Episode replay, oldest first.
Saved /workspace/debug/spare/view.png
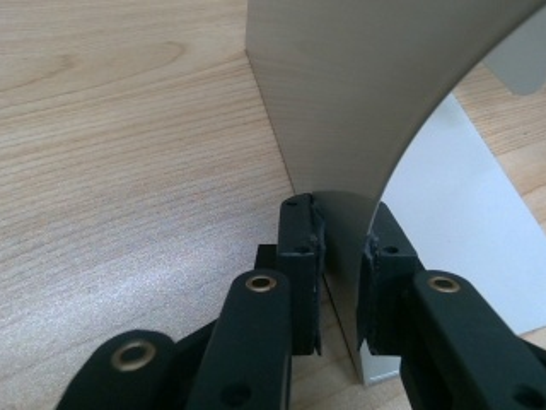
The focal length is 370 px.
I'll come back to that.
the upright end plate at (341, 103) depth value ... 7.4 centimetres.
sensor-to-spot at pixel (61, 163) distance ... 11.9 centimetres.
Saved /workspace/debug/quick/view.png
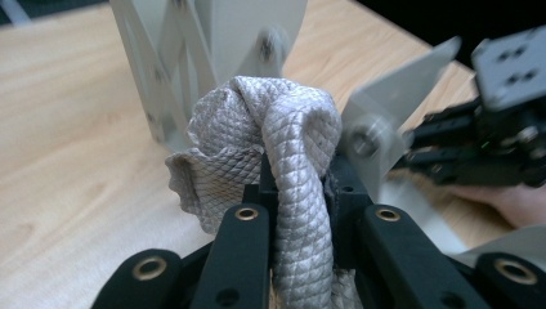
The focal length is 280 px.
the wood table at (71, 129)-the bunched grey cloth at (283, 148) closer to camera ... The bunched grey cloth.
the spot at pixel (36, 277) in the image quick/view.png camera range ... 17.5 centimetres.
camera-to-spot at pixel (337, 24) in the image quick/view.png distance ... 42.1 centimetres.
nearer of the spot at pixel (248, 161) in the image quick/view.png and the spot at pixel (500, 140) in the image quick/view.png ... The spot at pixel (248, 161) in the image quick/view.png.
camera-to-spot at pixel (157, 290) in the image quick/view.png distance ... 5.3 centimetres.
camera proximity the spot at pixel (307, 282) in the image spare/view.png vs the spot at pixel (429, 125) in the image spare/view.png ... The spot at pixel (307, 282) in the image spare/view.png.
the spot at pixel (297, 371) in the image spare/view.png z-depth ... 9.5 centimetres.
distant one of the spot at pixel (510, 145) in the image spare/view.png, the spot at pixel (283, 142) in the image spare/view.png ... The spot at pixel (510, 145) in the image spare/view.png.
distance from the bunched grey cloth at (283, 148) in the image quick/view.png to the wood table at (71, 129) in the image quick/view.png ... 24.0 centimetres.
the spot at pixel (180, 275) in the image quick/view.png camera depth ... 6.0 centimetres.
